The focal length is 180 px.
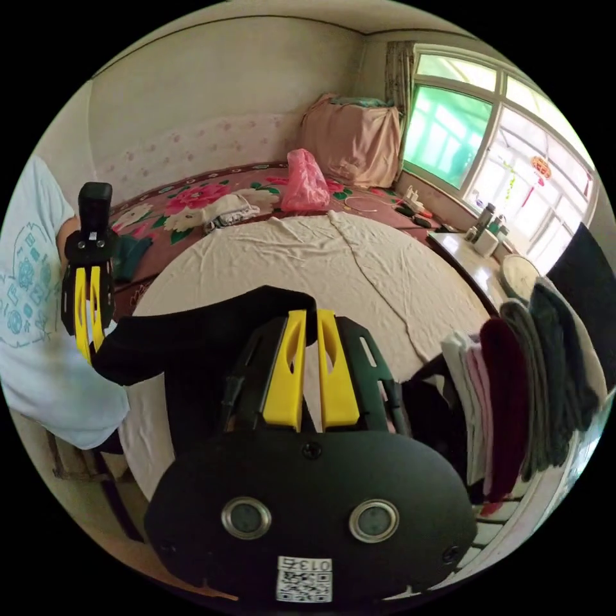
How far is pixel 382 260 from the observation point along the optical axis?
0.570 metres

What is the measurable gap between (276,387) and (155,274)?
800 millimetres

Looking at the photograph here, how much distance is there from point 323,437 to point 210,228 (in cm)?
88.4

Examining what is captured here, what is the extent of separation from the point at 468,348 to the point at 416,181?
161.7cm

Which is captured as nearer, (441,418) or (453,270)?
(441,418)

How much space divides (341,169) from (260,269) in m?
1.388

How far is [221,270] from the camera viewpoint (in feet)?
1.569

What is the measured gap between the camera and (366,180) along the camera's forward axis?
3.990 ft

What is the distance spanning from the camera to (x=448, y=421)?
22.2 centimetres

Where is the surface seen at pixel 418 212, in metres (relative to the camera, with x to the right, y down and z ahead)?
(0.775, -0.727, 1.026)

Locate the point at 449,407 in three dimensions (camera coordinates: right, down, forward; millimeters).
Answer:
(223, 147, 211)

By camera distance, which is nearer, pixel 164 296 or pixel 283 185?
pixel 164 296

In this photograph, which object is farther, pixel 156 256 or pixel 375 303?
pixel 156 256

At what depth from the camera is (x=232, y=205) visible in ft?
2.209

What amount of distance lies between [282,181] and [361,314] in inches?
51.92

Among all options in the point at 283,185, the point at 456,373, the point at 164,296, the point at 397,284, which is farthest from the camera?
the point at 283,185

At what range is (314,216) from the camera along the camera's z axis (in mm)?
678

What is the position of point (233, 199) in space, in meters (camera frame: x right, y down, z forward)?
(-0.351, -0.527, 0.686)

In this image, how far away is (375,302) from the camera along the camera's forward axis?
466 millimetres

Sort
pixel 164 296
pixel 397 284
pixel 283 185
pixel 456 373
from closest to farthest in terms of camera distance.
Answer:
pixel 456 373 → pixel 164 296 → pixel 397 284 → pixel 283 185

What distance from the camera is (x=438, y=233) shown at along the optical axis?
28.94 inches

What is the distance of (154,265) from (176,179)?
169.7 cm

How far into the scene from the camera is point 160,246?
662mm
